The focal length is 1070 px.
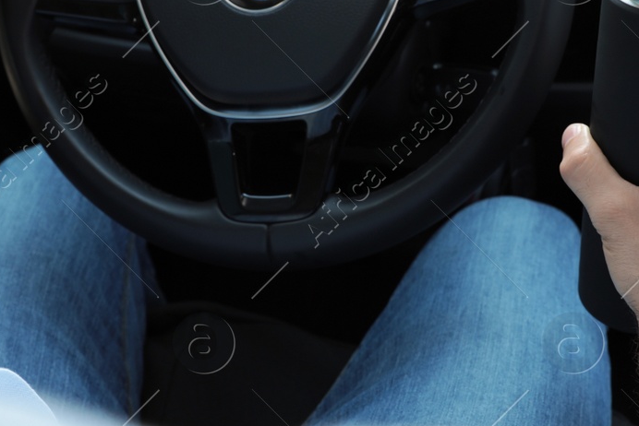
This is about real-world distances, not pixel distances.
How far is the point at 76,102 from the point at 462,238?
45 cm

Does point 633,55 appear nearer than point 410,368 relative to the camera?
Yes

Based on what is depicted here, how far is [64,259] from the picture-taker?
1.12m

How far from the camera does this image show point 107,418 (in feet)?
3.40

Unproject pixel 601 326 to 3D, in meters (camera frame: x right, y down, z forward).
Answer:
(0.27, 0.11, 1.02)

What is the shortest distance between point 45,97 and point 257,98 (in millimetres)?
202

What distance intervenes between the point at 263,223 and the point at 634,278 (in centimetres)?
37

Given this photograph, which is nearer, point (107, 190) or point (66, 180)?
point (107, 190)

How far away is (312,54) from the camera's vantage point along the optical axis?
939 mm

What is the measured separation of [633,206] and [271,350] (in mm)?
665

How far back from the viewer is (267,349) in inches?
50.5

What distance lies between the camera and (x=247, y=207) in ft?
3.20

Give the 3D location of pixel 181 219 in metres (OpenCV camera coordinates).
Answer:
(-0.12, 0.01, 0.98)

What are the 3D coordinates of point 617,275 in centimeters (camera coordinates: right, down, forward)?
(20, 4, 73)

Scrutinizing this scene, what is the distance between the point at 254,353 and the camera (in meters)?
1.28

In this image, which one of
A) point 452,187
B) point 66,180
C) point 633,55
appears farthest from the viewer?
point 66,180

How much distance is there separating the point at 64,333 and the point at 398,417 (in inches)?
13.9

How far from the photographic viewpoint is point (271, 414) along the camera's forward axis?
1.20m

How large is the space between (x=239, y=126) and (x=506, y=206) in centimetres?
35

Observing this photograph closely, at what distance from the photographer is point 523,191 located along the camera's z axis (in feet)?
4.70

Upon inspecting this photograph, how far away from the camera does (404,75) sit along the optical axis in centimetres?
110

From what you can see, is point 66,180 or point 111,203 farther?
point 66,180

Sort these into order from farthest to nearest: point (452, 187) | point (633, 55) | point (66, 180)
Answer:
point (66, 180)
point (452, 187)
point (633, 55)
